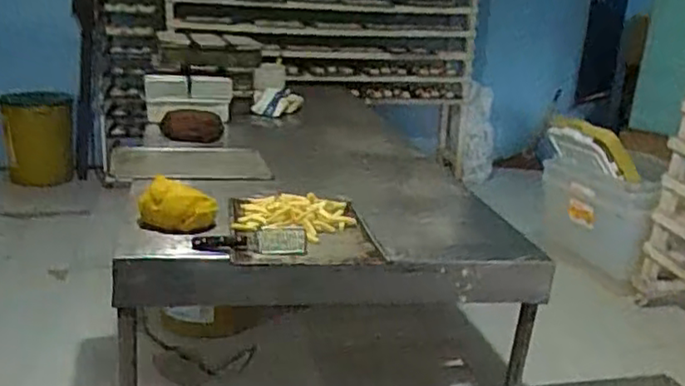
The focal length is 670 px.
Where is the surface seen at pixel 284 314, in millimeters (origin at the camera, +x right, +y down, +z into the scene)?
(-216, 456, 2495)

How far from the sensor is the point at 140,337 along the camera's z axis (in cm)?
265.6

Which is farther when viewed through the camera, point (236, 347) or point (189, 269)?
point (236, 347)

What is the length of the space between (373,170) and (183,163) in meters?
0.689

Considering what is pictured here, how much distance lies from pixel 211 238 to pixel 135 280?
0.620 feet

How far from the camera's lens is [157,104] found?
276.1 cm

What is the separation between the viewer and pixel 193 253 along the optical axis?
1410 millimetres

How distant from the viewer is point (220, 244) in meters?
1.402

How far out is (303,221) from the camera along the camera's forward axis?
1600mm

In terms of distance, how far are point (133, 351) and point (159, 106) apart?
38.97 inches

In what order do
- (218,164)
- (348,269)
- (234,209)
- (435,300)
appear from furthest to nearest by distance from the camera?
(218,164)
(234,209)
(435,300)
(348,269)

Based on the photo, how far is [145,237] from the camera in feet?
5.031

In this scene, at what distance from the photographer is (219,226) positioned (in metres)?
1.537

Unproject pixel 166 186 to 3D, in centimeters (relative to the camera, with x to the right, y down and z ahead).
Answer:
(-40.7, -1.4, 154.4)

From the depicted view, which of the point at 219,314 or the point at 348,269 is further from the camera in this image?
the point at 219,314

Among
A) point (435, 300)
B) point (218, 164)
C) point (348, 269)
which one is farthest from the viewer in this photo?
point (218, 164)

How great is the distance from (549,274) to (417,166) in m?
0.779

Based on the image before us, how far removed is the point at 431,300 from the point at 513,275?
21.5 cm

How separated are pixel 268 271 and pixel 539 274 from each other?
0.659 metres

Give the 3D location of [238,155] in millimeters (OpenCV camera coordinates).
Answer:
(-384, -136, 2449)

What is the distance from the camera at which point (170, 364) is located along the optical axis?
262.8 centimetres

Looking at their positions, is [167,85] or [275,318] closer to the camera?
[275,318]

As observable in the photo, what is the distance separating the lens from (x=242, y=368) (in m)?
2.582
